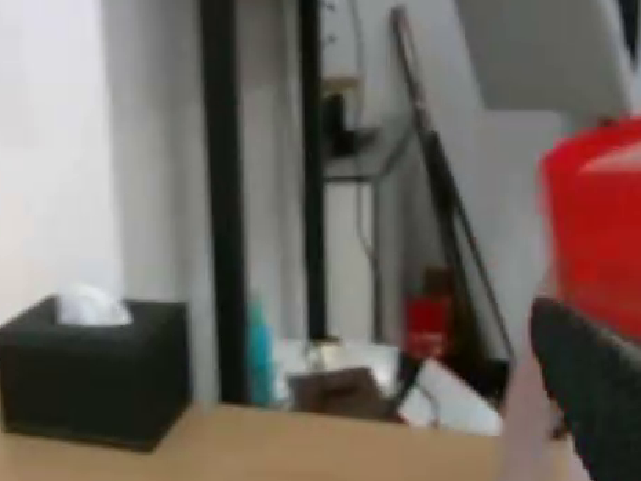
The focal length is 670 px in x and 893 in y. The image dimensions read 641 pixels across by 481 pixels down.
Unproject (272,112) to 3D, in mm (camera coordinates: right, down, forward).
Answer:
(-102, -190, 1359)

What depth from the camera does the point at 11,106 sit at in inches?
31.88

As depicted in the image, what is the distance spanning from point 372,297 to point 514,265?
1238 mm

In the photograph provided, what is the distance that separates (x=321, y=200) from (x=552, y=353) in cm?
135.4

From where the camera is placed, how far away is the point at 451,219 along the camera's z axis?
2.944 meters

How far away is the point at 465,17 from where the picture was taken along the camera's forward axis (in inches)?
76.58

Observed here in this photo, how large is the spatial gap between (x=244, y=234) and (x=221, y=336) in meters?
0.114

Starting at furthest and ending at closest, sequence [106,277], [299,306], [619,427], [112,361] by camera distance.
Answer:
[299,306]
[106,277]
[112,361]
[619,427]

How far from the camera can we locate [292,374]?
1.175 meters

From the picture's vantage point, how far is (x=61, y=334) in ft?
2.334

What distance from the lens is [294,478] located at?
2.143 ft

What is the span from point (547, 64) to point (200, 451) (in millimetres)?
1325

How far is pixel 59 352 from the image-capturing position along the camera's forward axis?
0.698 meters

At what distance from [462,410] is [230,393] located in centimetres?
103.8

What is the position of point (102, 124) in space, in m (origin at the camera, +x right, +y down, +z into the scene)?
(-0.262, -0.105, 0.786)

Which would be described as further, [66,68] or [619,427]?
[66,68]

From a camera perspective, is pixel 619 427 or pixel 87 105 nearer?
pixel 619 427

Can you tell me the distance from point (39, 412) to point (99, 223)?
0.192 meters

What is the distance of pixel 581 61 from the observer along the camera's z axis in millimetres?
1652

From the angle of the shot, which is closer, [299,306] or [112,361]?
[112,361]

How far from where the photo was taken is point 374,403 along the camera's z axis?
43.58 inches

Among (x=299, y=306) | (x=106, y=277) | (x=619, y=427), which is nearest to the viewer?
(x=619, y=427)

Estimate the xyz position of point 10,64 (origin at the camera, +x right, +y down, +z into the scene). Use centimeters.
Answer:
(-38.7, -16.7, 80.0)
